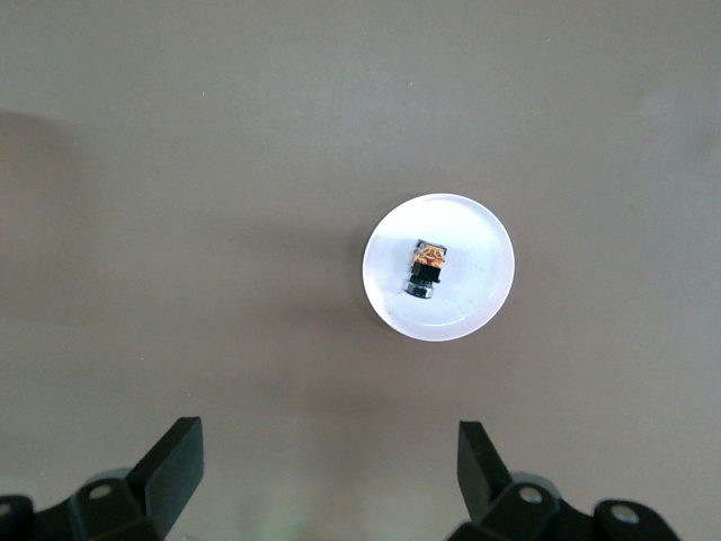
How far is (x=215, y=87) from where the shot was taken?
0.502 m

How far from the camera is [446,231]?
53.4 centimetres

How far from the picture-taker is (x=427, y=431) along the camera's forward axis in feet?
1.996

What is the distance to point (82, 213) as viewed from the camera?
1.762ft

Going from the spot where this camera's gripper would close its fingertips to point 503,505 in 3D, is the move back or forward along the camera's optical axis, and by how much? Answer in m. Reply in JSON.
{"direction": "back", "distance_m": 0.061}

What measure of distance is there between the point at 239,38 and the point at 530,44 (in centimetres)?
32.9

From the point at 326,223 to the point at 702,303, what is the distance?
19.64 inches

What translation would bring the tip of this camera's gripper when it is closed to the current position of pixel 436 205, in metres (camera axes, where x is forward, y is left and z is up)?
(0.360, -0.099, 0.140)

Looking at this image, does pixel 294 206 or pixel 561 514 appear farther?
pixel 294 206

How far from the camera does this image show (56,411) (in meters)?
0.603

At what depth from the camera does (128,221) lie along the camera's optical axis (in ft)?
1.768

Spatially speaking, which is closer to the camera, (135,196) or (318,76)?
(318,76)

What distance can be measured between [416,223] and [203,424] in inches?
15.88

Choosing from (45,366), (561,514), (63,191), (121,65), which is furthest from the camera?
(45,366)

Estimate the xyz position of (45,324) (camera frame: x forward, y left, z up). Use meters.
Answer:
(0.572, 0.421, -0.069)

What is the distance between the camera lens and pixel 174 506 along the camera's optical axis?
4.99 inches

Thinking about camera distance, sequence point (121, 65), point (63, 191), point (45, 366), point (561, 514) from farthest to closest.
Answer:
point (45, 366) → point (63, 191) → point (121, 65) → point (561, 514)

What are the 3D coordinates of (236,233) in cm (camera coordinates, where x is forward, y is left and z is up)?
(54.3, 15.8, 4.8)

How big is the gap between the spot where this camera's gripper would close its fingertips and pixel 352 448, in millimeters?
489

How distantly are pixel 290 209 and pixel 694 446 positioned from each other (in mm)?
653

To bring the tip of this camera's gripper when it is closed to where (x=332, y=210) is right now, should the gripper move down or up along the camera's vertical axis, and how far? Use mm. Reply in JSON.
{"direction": "up", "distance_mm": 136}

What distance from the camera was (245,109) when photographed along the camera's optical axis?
508 millimetres

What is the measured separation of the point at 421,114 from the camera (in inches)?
20.02

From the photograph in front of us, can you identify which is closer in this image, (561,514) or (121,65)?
(561,514)

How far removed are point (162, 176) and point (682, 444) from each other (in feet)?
2.588

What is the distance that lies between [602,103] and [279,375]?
20.61 inches

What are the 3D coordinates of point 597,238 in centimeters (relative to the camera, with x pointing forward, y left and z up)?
(54.2, -29.3, 4.2)
